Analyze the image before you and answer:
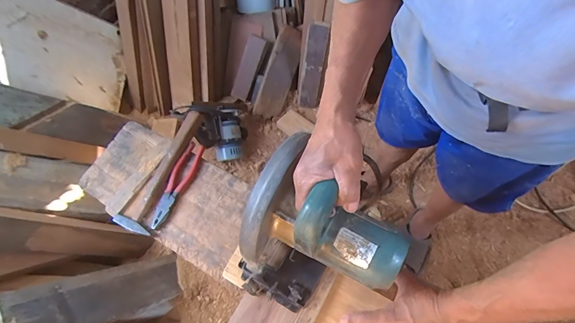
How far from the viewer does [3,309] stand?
63.1cm

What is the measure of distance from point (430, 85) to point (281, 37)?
90.2 centimetres

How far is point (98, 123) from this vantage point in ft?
3.656

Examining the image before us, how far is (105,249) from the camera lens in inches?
39.88

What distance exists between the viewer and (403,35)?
0.611 metres

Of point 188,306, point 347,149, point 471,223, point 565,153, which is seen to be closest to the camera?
point 347,149

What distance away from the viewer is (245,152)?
130.8 centimetres

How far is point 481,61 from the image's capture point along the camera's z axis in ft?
1.139

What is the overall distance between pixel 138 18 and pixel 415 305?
1.357 meters

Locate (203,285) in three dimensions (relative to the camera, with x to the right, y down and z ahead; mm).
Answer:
(-272, 401, 1051)

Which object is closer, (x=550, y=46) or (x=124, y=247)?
(x=550, y=46)

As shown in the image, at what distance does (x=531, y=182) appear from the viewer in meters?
0.641

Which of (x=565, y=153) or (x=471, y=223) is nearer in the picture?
(x=565, y=153)

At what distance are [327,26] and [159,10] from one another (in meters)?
0.640

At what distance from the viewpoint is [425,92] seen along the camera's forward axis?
593mm

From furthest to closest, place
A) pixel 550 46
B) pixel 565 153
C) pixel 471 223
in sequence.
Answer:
pixel 471 223, pixel 565 153, pixel 550 46

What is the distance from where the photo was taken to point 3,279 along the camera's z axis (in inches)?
30.67

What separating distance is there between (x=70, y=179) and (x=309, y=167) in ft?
3.068

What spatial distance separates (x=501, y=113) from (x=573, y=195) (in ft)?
3.202

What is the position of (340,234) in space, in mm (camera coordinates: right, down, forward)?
(70, 97, 429)

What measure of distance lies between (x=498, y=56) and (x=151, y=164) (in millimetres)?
623

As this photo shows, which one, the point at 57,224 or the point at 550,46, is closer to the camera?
the point at 550,46

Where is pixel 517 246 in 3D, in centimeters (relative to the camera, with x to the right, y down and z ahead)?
(78.4, 28.8, 110.2)
